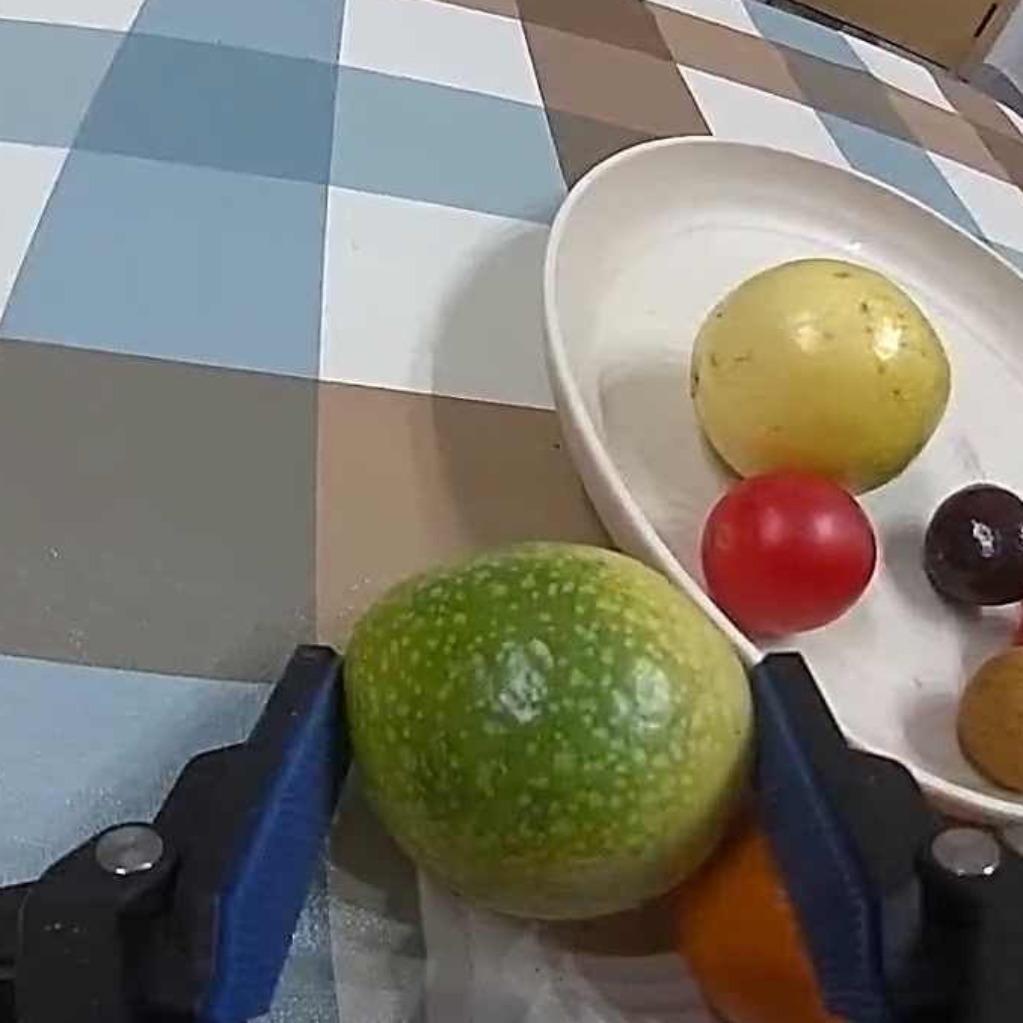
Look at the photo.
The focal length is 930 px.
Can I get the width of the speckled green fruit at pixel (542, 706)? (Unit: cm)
4.8 centimetres
